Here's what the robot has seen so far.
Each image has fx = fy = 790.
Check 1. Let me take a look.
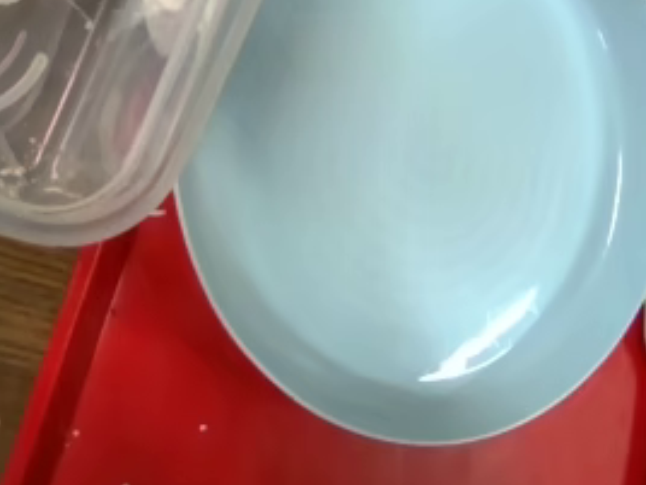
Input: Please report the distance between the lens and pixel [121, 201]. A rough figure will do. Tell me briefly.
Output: The photo places pixel [121, 201] at a depth of 5 in.
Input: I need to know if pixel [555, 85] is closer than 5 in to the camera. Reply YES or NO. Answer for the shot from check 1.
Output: NO
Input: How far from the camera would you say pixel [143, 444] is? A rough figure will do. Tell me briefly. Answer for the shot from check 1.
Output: The depth at pixel [143, 444] is 9 in.
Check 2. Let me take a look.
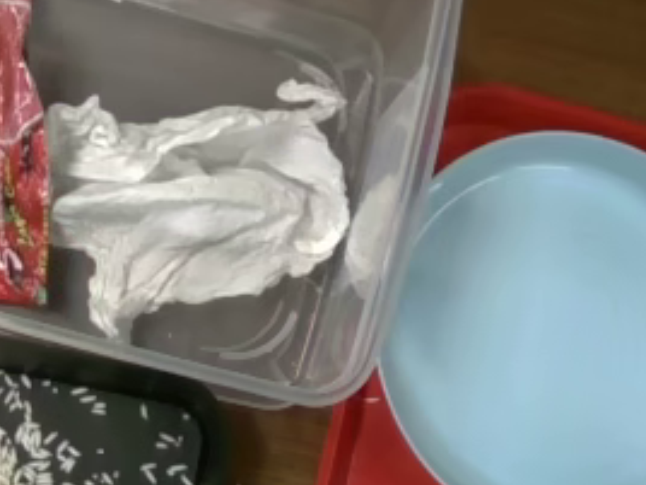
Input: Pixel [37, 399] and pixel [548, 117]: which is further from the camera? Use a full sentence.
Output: Of pixel [37, 399] and pixel [548, 117], the one farther from the camera is pixel [548, 117].
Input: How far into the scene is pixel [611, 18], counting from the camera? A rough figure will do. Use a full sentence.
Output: From the viewpoint of this photo, pixel [611, 18] is 16 in away.
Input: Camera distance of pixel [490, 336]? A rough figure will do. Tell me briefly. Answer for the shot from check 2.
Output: The photo places pixel [490, 336] at a depth of 14 in.
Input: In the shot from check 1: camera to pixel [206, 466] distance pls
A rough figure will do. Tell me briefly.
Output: Pixel [206, 466] sits 9 in from the camera.
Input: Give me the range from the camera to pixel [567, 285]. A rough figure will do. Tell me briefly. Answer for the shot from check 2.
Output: The depth at pixel [567, 285] is 15 in.
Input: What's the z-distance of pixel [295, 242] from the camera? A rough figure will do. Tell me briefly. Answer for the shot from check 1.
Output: Pixel [295, 242] sits 10 in from the camera.
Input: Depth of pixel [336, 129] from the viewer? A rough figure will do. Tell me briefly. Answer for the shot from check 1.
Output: The camera sees pixel [336, 129] at a depth of 10 in.
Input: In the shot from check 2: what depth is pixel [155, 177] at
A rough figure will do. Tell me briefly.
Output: Looking through the camera, pixel [155, 177] is about 13 in away.
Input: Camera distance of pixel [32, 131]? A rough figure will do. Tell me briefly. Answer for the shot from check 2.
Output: Along the camera's viewing axis, pixel [32, 131] is 12 in out.
